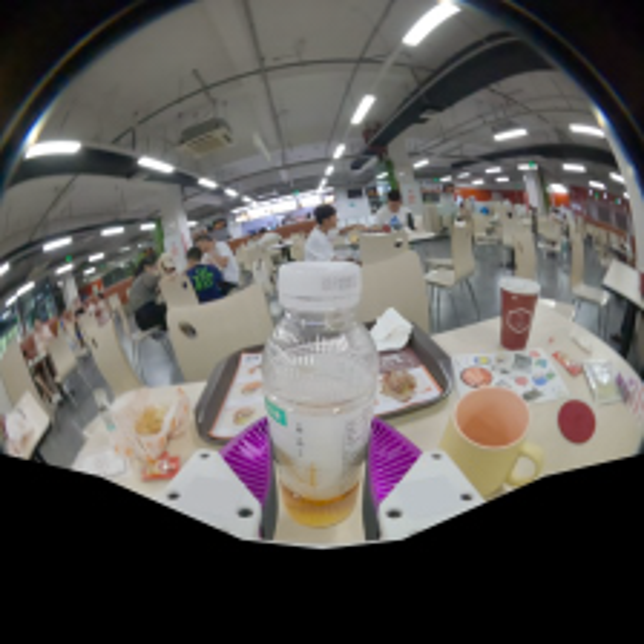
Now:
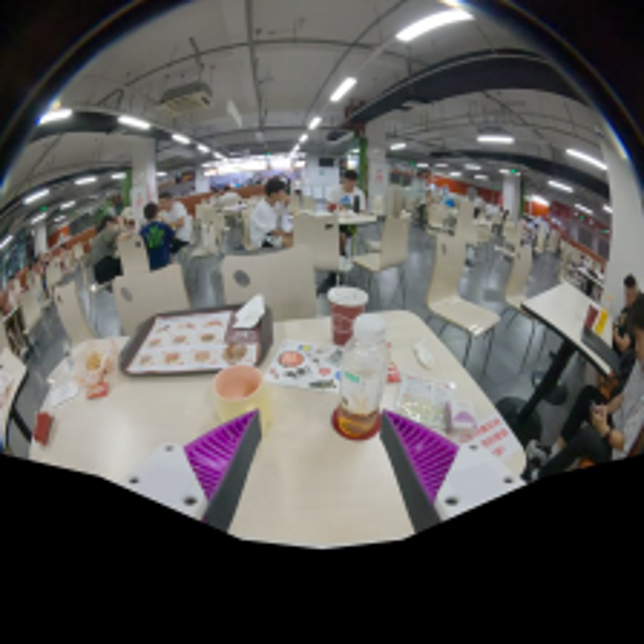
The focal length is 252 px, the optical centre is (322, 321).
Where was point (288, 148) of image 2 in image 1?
[315, 184]
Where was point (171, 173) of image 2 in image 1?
[202, 222]
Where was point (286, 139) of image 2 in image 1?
[311, 175]
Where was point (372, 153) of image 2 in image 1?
[399, 175]
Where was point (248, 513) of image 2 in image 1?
out of view
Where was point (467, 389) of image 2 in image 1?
[619, 361]
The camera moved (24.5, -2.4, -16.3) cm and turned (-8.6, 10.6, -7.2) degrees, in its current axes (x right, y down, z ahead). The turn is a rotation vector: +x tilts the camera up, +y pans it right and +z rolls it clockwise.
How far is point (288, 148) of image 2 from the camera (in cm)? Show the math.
Match in image 1: (315, 184)
Lens distortion: too large to triangulate
Depth ≈ 648.9 cm
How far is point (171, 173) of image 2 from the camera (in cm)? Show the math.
Match in image 1: (202, 222)
Lens distortion: too large to triangulate
Depth ≈ 569.0 cm
